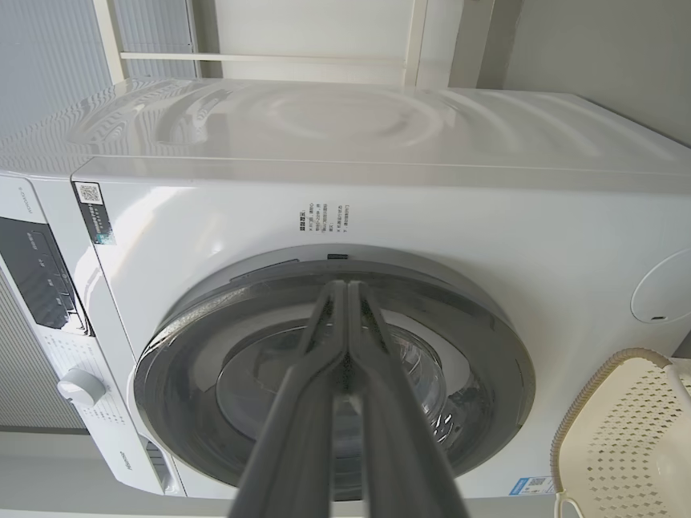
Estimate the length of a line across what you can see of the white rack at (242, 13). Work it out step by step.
Actual span: about 76.8 cm
Edge pixels: (95, 13), (426, 13)
Span in pixels = 426 - 95 = 331 px
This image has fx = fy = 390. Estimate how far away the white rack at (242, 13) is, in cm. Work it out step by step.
Distance = focal length * actual span / span in pixels = 390 * 76.8 / 331 = 90.5 cm
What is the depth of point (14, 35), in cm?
99.3
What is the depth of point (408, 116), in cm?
49.9
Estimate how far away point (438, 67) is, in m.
1.045
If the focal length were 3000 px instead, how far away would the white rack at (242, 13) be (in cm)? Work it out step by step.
Distance = focal length * actual span / span in pixels = 3000 * 76.8 / 331 = 696.1 cm
